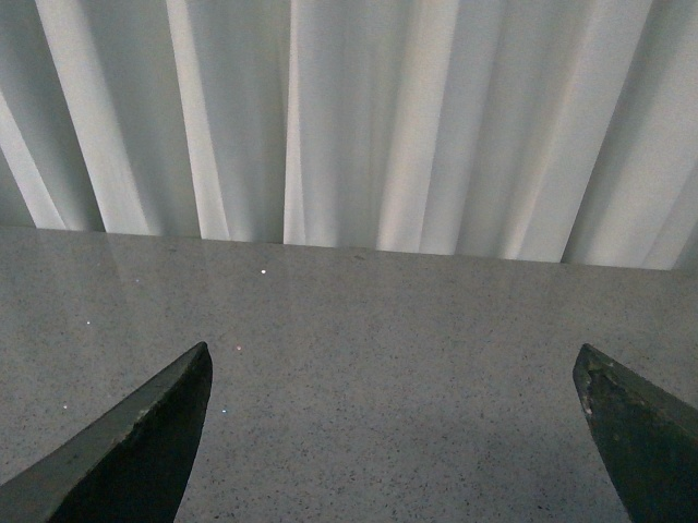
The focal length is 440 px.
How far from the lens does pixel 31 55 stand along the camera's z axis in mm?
568

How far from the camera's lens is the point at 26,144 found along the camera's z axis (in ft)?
1.984

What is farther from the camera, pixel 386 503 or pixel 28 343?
pixel 28 343

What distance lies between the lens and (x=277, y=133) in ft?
2.035

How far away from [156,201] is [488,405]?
0.553m

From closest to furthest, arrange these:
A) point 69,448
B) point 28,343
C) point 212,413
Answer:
point 69,448 → point 212,413 → point 28,343

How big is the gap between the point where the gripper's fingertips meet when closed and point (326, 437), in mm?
319

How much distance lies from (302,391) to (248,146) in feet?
1.199

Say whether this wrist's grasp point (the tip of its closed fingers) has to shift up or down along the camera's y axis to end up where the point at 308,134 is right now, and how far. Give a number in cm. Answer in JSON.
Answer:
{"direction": "up", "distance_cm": 19.8}

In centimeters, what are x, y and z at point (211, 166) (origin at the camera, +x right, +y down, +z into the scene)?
(-19.1, -14.2, 60.4)

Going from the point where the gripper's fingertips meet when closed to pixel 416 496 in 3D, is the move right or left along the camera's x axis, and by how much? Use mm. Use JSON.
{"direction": "right", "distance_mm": 45}

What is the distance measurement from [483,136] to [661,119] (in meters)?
0.217

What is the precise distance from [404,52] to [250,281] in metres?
0.357

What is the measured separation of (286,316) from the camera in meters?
0.537

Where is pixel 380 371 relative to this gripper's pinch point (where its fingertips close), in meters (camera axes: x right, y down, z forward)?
(0.025, 0.089, 0.363)

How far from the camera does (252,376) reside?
451 millimetres

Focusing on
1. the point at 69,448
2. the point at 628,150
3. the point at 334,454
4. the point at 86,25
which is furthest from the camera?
the point at 628,150

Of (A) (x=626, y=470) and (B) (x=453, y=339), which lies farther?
(B) (x=453, y=339)

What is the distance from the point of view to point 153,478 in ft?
0.247

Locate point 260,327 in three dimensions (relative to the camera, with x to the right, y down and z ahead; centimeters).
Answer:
(-10.5, 7.1, 51.7)

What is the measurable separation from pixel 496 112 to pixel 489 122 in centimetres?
1.5

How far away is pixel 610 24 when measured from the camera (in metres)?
0.488

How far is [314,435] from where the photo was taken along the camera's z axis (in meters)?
0.393

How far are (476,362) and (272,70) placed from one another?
17.64 inches

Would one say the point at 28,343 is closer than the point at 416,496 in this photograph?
No

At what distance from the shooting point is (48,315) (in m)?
0.520

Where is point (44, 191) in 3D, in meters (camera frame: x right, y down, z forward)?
(-0.461, -0.116, 0.653)
